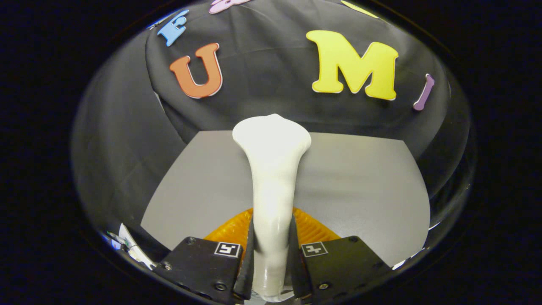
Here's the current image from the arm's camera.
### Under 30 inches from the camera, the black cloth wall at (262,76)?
yes

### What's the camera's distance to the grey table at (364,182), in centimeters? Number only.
18.0

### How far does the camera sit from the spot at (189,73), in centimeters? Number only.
39.4

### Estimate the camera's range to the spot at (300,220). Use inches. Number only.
4.3

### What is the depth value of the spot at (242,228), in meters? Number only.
0.094

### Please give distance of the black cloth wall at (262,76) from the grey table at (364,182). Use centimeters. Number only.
49.0

